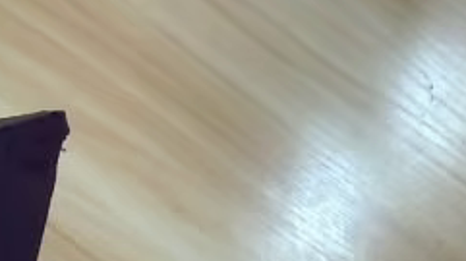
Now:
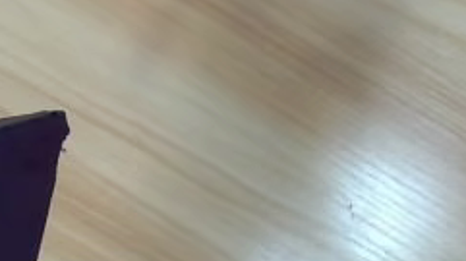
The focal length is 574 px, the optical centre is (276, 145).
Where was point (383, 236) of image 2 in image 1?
[462, 124]
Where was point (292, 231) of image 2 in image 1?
[360, 106]
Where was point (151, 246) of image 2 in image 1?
[208, 106]
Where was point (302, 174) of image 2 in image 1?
[382, 44]
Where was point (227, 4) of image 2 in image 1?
out of view
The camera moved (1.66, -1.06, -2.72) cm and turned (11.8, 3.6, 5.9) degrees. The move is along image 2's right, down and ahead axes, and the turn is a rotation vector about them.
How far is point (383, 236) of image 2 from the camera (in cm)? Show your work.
Same point in image 1: (462, 124)
Lens distortion: small
Corrected for the turn = (462, 124) rotated by (-11.8, -3.6, -5.9) degrees = (428, 225)
Shift in x = 428 - 383 = 45 px
Pixels from centre = 428 - 276 = 152 px
Depth = (focal length * move right - pixels from centre * move ahead) / shift = (574 * 1.66 - 152 * (-2.72)) / 45 = (952.84 - (-413.44)) / 45 = 1366.28 / 45 = 30.4 cm
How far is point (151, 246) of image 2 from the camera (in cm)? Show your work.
Same point in image 1: (208, 106)
Lens distortion: small
Corrected for the turn = (208, 106) rotated by (-11.8, -3.6, -5.9) degrees = (173, 234)
Shift in x = 173 - 151 = 22 px
Pixels from centre = 173 - 276 = -103 px
Depth = (focal length * move right - pixels from centre * move ahead) / shift = (574 * 1.66 - (-103) * (-2.72)) / 22 = (952.84 - 280.16) / 22 = 672.68 / 22 = 30.6 cm
